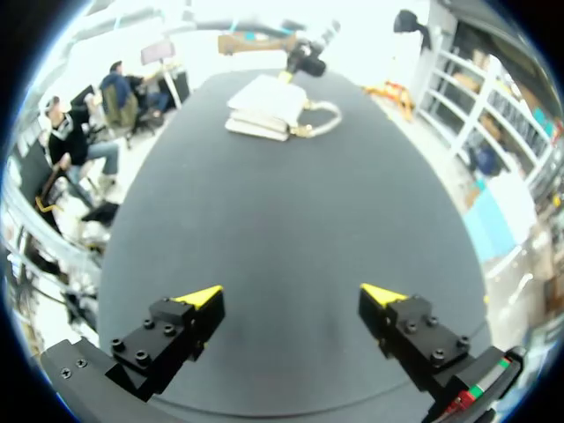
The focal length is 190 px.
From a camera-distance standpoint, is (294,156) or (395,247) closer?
(395,247)

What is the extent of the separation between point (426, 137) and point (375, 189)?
2.723 meters

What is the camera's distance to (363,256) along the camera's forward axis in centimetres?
23.2

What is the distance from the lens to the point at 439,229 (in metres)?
0.264

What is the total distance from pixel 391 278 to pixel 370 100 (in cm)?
65.2

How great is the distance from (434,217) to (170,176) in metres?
0.495

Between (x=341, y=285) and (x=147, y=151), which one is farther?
(x=147, y=151)

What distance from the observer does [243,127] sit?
1.131 feet

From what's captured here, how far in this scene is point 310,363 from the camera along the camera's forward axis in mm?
160

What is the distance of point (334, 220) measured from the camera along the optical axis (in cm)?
25.9

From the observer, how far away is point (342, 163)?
1.072ft

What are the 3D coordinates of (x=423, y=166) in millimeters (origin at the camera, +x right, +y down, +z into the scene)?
(319, -127, 358)

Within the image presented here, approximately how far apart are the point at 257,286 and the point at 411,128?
2.899 m

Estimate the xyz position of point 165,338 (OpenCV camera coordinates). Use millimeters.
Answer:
(-49, 46, 49)

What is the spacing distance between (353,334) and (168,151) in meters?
0.467

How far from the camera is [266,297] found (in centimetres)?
19.9

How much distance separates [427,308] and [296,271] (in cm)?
16.6

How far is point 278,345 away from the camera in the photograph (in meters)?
0.170

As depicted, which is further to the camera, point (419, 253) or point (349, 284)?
point (419, 253)

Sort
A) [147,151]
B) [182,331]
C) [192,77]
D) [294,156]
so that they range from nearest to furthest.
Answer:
1. [182,331]
2. [294,156]
3. [147,151]
4. [192,77]

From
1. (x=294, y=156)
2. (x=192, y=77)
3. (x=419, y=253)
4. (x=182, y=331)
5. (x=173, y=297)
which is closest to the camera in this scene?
(x=182, y=331)

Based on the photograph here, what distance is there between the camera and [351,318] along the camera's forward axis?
18.9 cm

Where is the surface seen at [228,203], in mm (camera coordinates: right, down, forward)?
(-91, -24, 263)
